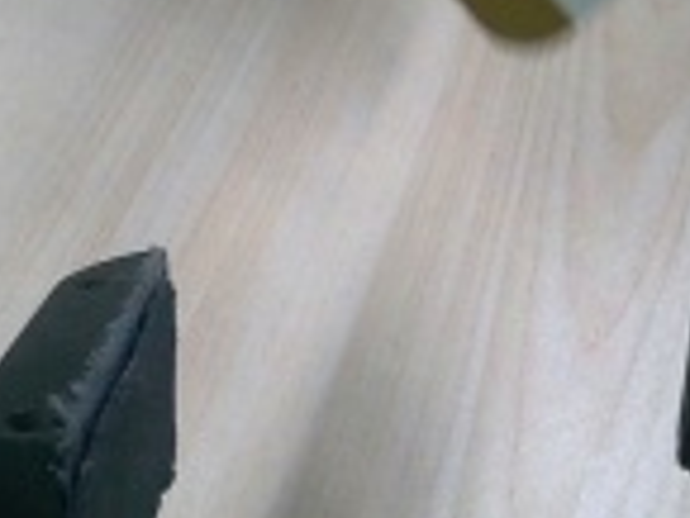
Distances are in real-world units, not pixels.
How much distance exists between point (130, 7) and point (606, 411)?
0.360ft

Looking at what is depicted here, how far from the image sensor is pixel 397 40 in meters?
0.20

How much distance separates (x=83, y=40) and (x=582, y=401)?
10.6 centimetres

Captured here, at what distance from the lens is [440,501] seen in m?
0.16

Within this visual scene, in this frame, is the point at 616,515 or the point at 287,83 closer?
the point at 616,515

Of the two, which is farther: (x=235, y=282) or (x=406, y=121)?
(x=406, y=121)

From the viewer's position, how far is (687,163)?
0.20 m

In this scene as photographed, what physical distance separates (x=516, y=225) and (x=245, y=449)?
0.06 metres

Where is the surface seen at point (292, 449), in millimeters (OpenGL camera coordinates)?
(-8, -29, -157)

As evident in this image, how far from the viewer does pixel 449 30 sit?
0.656ft

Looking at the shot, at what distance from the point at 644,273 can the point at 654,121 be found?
34 mm

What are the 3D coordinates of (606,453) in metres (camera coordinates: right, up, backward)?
(0.042, -0.031, -0.167)

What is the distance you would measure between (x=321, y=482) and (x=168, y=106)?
0.07 meters

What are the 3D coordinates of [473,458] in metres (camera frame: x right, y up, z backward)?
(0.020, -0.031, -0.162)

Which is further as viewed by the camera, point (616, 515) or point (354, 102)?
point (354, 102)

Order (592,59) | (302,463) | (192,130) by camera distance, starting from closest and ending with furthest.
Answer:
(302,463), (192,130), (592,59)

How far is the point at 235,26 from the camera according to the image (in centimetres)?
19.1

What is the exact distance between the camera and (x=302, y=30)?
193 millimetres

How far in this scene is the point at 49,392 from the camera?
0.07 m

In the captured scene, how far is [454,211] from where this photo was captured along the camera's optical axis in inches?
7.15

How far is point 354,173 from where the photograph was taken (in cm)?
18.1

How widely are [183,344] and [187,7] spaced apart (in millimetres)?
67

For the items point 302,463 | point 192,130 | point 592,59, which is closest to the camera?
point 302,463
